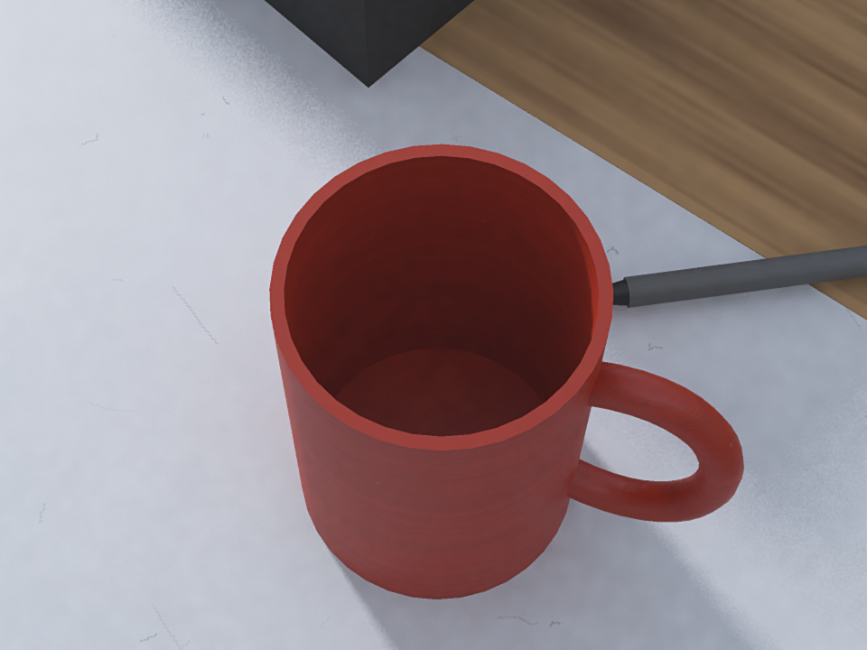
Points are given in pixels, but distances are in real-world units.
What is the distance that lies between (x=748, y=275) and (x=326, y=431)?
0.512 ft

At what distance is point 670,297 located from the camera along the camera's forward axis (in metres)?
0.452

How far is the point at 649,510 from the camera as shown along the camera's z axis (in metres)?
0.399

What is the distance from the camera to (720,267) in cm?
45.3

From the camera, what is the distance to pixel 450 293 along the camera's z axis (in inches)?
16.44

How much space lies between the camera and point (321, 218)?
0.359 meters

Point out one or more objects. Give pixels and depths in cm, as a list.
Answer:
- mug [462, 347]: 44.4 cm

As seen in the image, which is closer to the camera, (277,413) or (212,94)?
(277,413)

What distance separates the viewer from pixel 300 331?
37.9 centimetres

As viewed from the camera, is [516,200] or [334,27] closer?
[516,200]

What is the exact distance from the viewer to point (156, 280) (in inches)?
18.10

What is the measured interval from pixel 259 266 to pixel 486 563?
113 millimetres

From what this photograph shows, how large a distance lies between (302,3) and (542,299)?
13.7 cm

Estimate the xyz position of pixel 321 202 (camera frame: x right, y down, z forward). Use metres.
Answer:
(-0.024, -0.026, 0.354)

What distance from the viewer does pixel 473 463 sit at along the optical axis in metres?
0.338

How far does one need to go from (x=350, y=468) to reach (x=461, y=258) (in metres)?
0.070

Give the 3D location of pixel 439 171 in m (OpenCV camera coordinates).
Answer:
(0.001, -0.034, 0.365)

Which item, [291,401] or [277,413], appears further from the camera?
[277,413]
